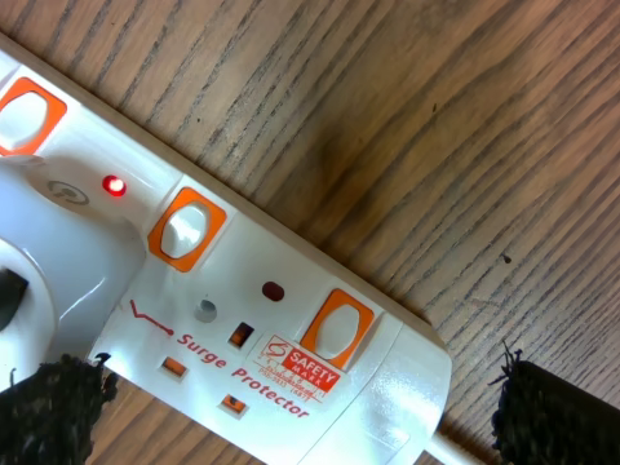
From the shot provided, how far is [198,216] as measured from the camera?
0.122 meters

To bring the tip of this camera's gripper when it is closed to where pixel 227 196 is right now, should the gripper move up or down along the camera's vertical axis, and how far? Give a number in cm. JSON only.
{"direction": "up", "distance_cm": 4.5}

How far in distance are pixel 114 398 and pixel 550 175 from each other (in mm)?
177

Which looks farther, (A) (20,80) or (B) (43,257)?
(A) (20,80)

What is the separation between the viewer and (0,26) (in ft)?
0.424

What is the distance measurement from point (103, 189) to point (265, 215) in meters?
0.049

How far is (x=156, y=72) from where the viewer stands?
0.435 feet

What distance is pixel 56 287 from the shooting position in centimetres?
9.1

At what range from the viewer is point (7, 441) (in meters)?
0.066

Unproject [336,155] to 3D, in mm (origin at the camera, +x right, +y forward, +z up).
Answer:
(9, 138, 25)

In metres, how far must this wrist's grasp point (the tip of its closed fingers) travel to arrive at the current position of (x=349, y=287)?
0.042

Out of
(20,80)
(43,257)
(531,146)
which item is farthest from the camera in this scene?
(531,146)

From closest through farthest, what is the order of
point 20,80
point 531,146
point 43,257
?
point 43,257
point 20,80
point 531,146

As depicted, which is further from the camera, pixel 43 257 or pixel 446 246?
pixel 446 246

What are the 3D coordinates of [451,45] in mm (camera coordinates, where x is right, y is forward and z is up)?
(44, 130, 58)

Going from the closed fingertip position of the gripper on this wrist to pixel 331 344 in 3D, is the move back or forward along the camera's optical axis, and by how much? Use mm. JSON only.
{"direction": "forward", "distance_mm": 33}

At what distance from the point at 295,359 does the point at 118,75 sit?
0.106 metres

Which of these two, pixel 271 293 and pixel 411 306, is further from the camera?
pixel 411 306

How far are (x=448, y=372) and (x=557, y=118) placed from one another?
0.089m

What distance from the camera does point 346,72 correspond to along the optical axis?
0.433 feet

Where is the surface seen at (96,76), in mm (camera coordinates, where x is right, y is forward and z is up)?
(-69, 133, 50)

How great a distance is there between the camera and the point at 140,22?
12.9 cm

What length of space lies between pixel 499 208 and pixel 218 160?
95 mm

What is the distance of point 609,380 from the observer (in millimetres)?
157

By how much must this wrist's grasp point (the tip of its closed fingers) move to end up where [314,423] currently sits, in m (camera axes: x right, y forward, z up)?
(0.003, 0.038, -0.026)

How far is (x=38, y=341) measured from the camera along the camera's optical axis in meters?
0.093

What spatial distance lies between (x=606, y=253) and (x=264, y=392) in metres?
0.125
